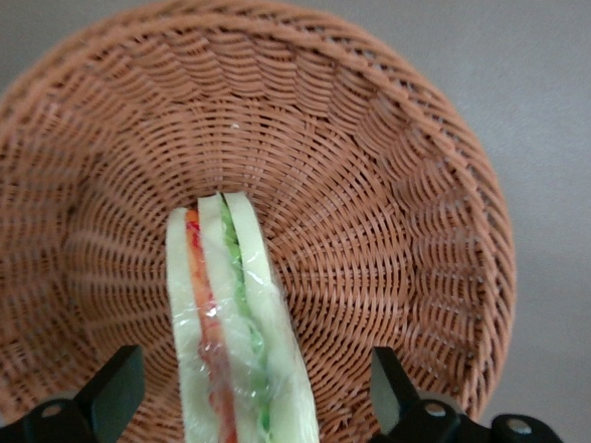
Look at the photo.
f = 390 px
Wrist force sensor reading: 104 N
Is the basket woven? Yes, it is woven.
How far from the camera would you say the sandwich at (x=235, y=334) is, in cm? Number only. 16.8
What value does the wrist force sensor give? The wrist force sensor reads 104 N.
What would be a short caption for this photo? Wrapped sandwich in a wicker basket
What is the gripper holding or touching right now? The gripper doesn't appear to be holding anything, as its jaws are open.
